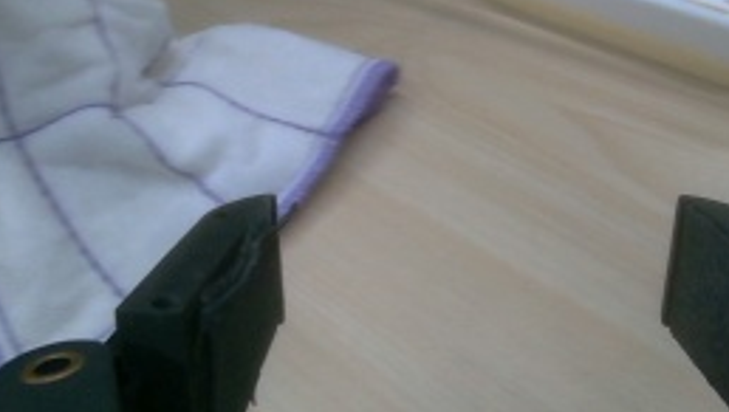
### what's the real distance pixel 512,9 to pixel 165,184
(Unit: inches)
6.7 inches.

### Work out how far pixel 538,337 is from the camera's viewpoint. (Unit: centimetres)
17.0 centimetres.

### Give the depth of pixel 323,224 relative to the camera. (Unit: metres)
0.215 metres.

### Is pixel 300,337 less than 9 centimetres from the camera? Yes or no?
No.

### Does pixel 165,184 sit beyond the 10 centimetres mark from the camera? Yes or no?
Yes.

